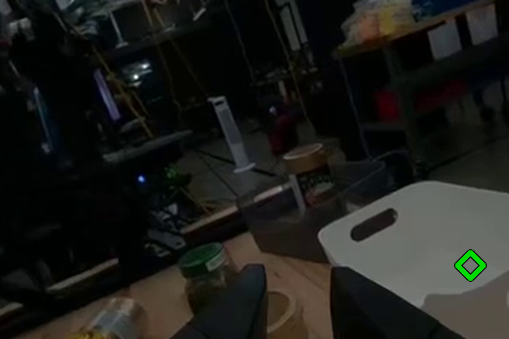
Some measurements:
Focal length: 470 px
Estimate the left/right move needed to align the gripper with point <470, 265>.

19.2 centimetres right

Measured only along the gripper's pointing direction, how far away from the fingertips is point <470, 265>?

30.0 centimetres

